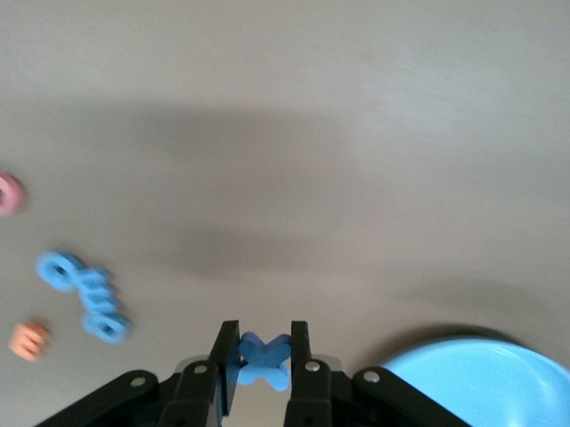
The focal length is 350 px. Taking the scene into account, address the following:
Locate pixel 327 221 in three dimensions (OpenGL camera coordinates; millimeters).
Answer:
(30, -5, -261)

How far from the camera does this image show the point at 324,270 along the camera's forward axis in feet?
0.895

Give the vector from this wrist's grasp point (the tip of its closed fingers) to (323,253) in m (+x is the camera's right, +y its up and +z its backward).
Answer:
(0.039, 0.029, -0.105)

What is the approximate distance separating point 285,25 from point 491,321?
10.76 inches

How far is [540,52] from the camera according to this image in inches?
8.62

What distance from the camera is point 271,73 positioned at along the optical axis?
0.764 ft

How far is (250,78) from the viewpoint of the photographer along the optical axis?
0.235 m

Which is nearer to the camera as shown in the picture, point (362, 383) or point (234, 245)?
point (362, 383)

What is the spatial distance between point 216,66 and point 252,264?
0.148 m

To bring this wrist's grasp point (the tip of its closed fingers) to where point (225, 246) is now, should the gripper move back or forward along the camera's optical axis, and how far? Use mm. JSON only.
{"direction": "forward", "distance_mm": 108}

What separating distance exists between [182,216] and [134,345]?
13.4cm

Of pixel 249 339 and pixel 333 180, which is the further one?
pixel 333 180

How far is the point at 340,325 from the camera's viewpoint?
0.286m

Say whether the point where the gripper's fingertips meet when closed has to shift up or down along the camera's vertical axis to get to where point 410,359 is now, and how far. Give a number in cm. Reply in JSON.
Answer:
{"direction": "down", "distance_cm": 5.2}

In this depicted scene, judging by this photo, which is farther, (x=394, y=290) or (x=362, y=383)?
(x=394, y=290)

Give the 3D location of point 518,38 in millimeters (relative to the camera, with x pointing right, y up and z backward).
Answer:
(147, 112, -217)

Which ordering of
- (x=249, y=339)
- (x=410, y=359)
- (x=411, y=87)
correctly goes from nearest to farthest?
(x=249, y=339), (x=411, y=87), (x=410, y=359)

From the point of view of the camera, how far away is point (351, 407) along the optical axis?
0.343 ft

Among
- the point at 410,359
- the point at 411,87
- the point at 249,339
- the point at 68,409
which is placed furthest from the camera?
the point at 410,359

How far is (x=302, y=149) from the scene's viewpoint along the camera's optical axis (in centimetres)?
24.7

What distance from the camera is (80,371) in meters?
0.318

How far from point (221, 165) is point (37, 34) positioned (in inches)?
6.01

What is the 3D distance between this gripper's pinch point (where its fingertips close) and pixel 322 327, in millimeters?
135

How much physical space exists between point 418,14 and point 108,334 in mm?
340

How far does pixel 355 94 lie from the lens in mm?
234

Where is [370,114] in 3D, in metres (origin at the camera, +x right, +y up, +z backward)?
(0.058, 0.069, -0.236)

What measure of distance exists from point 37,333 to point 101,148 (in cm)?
18.0
